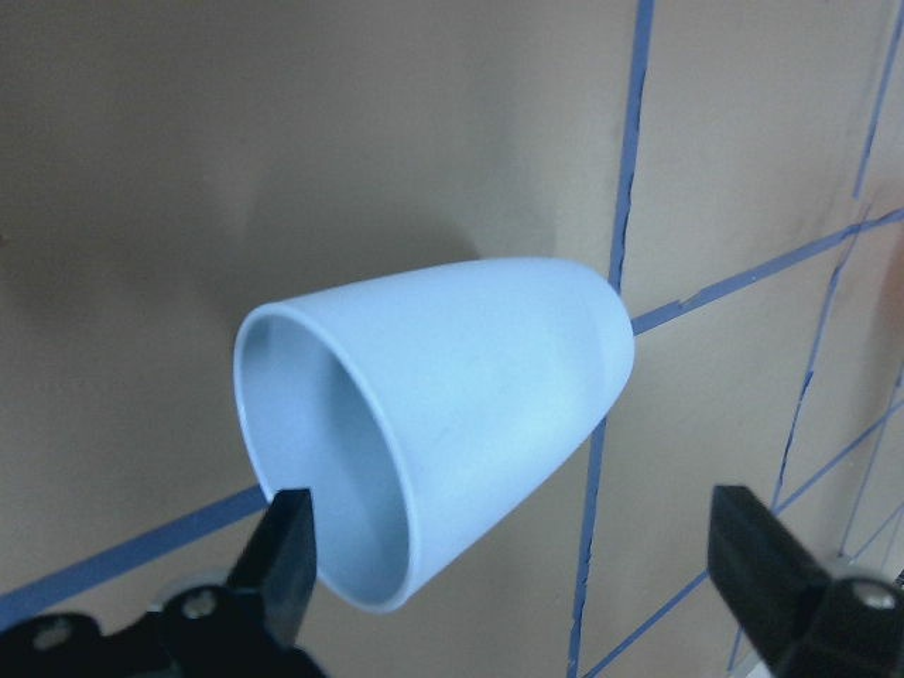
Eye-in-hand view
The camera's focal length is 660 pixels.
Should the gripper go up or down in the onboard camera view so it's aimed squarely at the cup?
up

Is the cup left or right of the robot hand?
left

